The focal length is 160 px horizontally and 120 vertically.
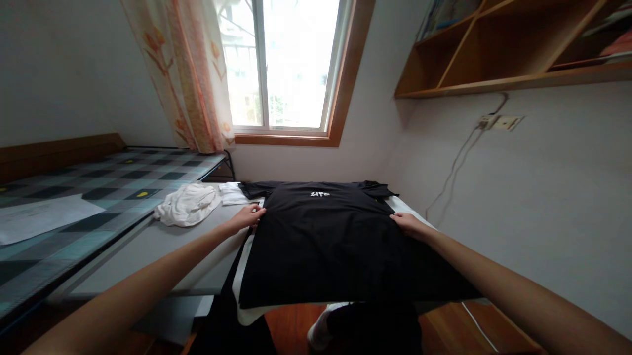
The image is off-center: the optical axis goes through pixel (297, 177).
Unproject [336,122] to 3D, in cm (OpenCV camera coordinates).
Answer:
(30.1, -57.4, 121.7)

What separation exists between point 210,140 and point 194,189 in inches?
29.47

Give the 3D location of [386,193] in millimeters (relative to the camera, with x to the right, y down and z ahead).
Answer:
(345, 81, 608)

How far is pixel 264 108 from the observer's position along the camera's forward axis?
1205 mm

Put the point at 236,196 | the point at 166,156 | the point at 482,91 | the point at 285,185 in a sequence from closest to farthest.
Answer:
the point at 236,196 → the point at 285,185 → the point at 482,91 → the point at 166,156

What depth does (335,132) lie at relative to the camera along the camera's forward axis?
1.258 metres

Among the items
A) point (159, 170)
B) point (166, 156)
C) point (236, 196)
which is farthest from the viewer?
point (166, 156)

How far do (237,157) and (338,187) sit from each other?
1062mm

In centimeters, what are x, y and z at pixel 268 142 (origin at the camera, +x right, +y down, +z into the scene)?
(-25.0, -39.1, 132.4)

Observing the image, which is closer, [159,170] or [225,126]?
[159,170]

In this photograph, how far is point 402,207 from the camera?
1.777ft

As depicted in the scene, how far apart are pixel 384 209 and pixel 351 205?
104 millimetres

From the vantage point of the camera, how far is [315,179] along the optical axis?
4.627ft

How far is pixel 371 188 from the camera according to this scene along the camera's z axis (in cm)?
64.9

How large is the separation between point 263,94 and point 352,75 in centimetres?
63.7

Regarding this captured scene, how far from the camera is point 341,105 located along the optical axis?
1.144m

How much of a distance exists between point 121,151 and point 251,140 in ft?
3.303

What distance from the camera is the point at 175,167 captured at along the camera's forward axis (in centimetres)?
99.7

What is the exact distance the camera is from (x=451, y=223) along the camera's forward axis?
0.916 metres

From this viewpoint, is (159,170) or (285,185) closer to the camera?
(285,185)

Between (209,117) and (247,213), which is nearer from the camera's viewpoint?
(247,213)

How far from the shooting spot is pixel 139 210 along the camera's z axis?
612mm

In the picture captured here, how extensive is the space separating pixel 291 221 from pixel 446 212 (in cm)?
103.4
